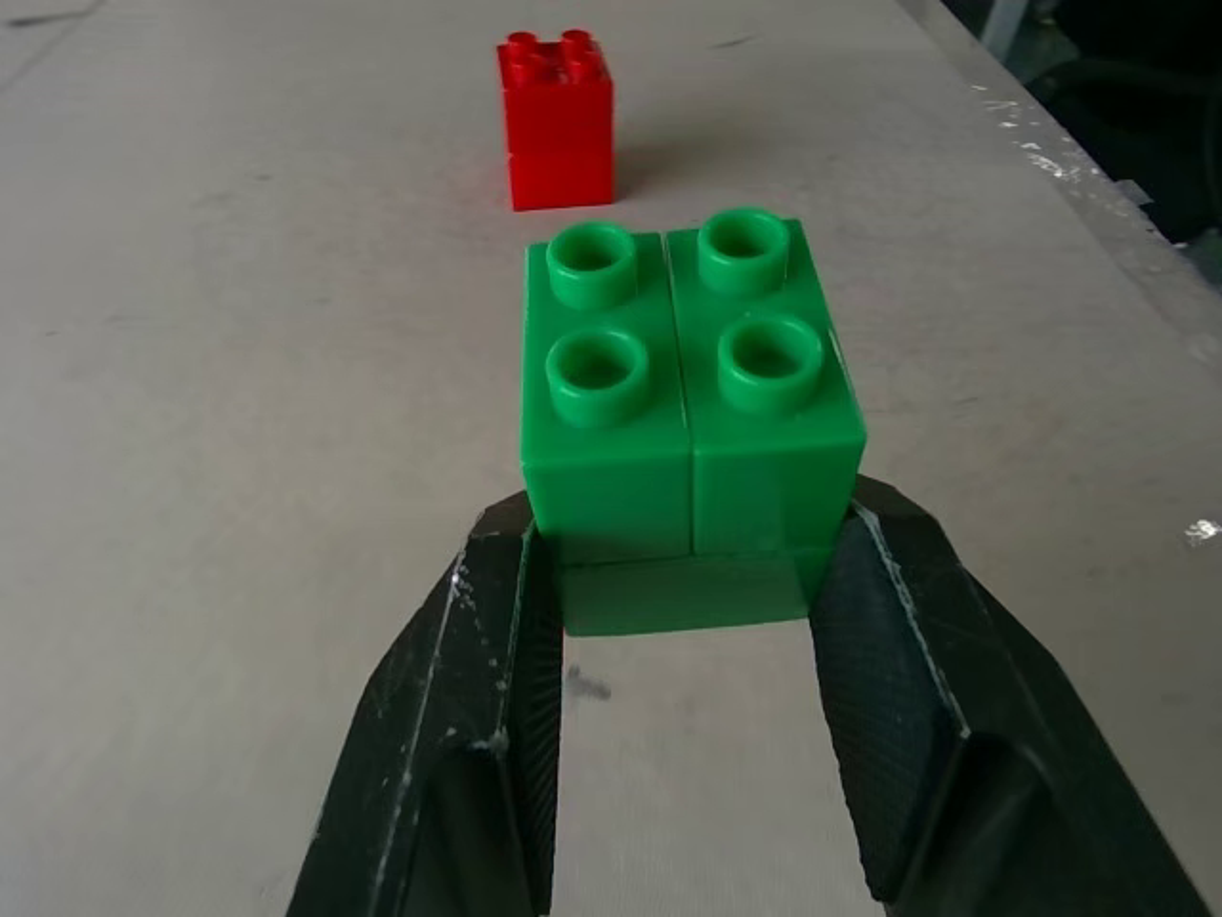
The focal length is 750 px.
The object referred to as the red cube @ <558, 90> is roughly 4.4 centimeters long.
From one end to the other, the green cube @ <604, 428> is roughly 3.8 centimeters.
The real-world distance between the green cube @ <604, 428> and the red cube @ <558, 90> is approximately 15.5 centimeters.
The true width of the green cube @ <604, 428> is 1.6 centimeters.
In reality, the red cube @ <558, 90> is 2.9 centimeters wide.
